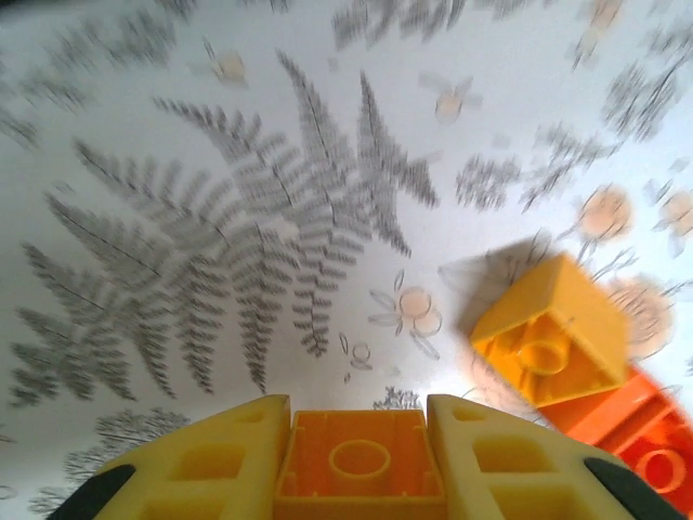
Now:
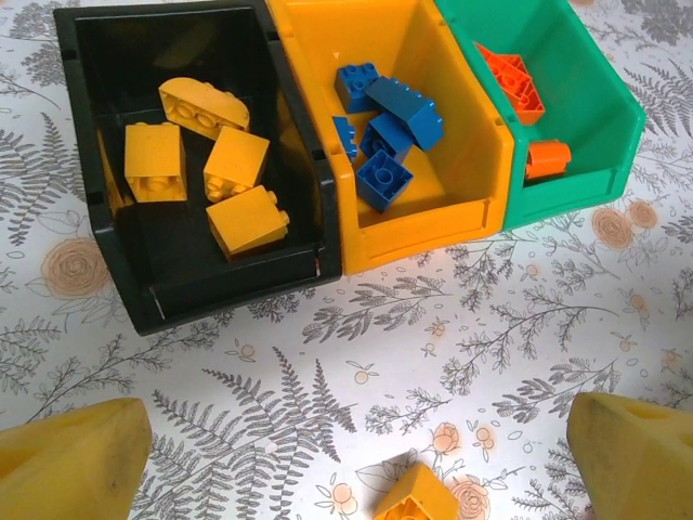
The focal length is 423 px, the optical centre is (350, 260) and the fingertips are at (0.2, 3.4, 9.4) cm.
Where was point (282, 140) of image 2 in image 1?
out of view
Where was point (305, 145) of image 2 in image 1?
out of view
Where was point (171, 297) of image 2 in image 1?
out of view
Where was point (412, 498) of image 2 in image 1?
[555, 314]
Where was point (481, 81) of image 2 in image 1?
out of view
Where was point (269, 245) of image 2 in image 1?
out of view
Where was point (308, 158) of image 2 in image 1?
out of view
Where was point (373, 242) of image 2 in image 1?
out of view
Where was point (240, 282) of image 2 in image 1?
out of view
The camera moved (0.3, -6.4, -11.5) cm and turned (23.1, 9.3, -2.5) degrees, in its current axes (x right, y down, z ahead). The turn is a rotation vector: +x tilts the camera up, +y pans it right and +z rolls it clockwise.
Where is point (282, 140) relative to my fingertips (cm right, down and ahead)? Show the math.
In image 1: out of view, so can't triangulate
Estimated depth ≈ 27.2 cm
Right of the camera = (x − centre x) × depth / focal length = (282 − 350) × 27.2 / 423 = -4.4 cm
Down from the camera = (y − centre y) × depth / focal length = (140 − 260) × 27.2 / 423 = -7.7 cm
From the fingertips = (right, down, depth) − fingertips = (-4.4, -7.7, 27.2) − (0.2, 3.4, 9.4) = (-4.6, -11.1, 17.8) cm
Between the fingers? no
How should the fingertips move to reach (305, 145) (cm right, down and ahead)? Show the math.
In image 1: out of view, so can't triangulate
Estimated depth ≈ 23.2 cm
Right of the camera = (x − centre x) × depth / focal length = (305 − 350) × 23.2 / 423 = -2.5 cm
Down from the camera = (y − centre y) × depth / focal length = (145 − 260) × 23.2 / 423 = -6.3 cm
From the fingertips = (right, down, depth) − fingertips = (-2.5, -6.3, 23.2) − (0.2, 3.4, 9.4) = (-2.7, -9.7, 13.8) cm
Between the fingers? no
